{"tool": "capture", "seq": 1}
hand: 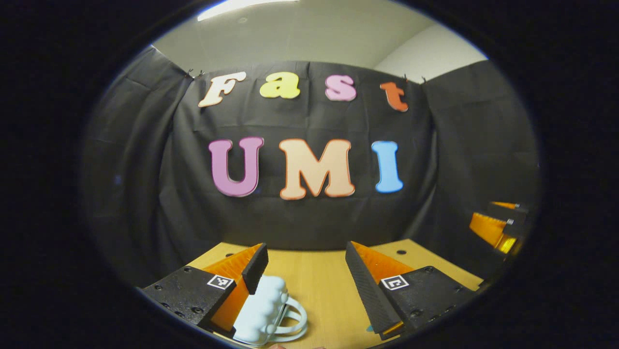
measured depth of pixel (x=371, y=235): 72.6 cm.
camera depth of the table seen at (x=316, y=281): 45.8 cm.
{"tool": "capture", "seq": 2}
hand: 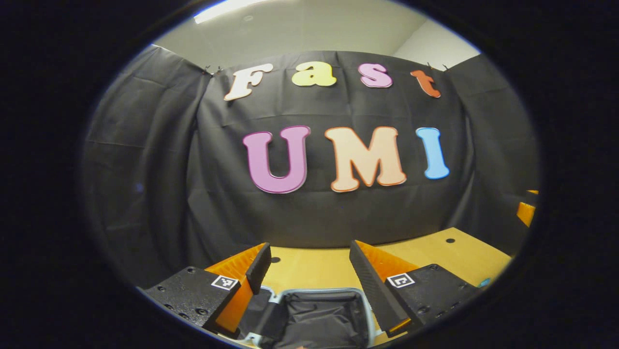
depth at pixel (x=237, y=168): 69.5 cm.
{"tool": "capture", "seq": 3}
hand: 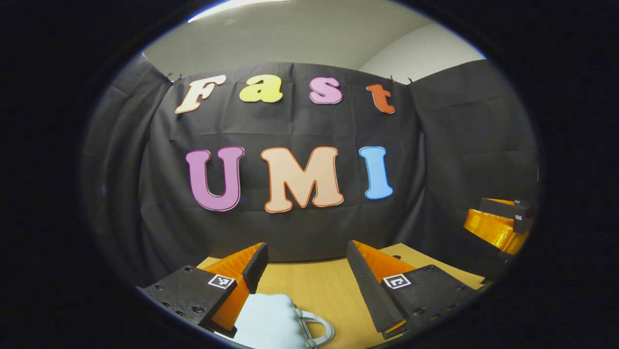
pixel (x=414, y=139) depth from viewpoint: 74.2 cm.
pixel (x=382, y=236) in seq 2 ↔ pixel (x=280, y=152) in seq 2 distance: 65.0 cm.
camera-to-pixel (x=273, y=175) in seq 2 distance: 67.0 cm.
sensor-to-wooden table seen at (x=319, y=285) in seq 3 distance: 46.8 cm.
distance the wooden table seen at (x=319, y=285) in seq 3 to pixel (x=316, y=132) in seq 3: 75.9 cm.
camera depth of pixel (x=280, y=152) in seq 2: 66.6 cm.
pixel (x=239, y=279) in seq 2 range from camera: 6.8 cm.
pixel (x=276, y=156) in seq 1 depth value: 70.7 cm.
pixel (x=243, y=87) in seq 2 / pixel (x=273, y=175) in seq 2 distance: 62.7 cm.
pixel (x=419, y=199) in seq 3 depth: 72.3 cm.
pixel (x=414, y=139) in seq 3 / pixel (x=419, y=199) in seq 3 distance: 40.2 cm.
